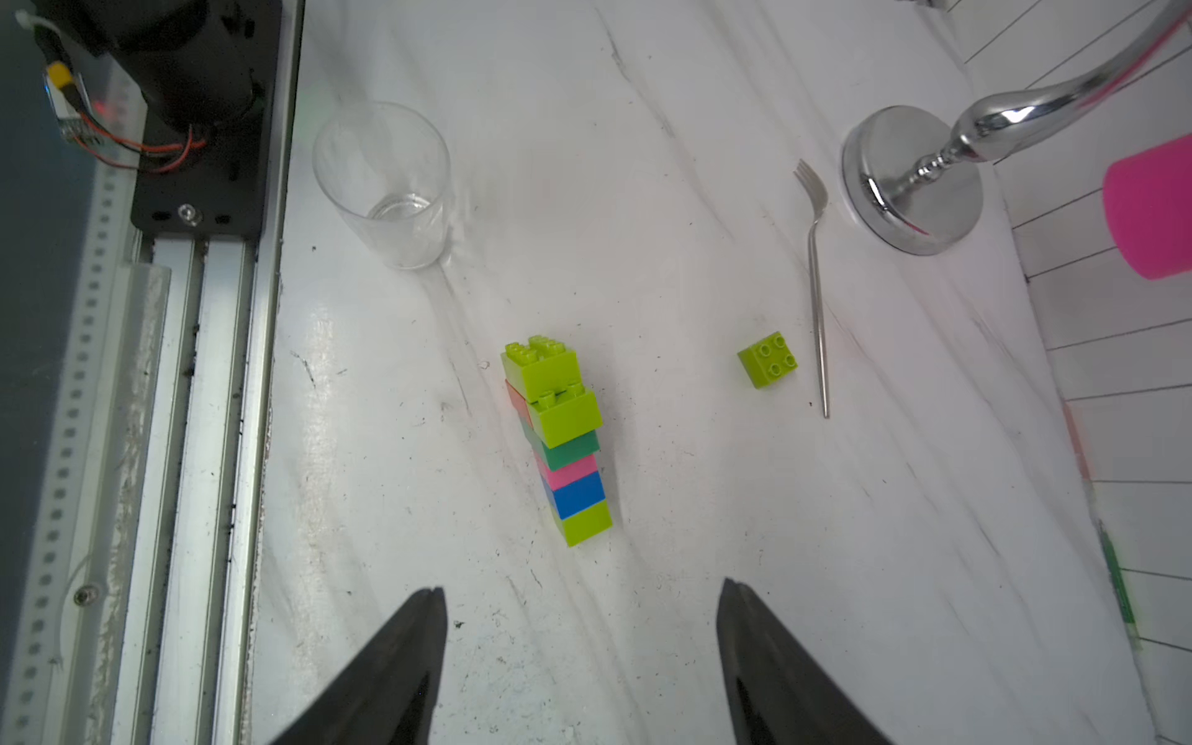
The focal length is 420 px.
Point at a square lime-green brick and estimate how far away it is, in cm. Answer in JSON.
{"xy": [767, 361], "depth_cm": 33.2}
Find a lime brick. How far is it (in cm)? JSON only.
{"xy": [593, 521], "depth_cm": 26.7}
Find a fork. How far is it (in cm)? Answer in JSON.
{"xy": [804, 174], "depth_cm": 39.8}
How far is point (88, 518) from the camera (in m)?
0.23
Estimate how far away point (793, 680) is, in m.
0.07
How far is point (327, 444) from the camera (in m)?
0.27
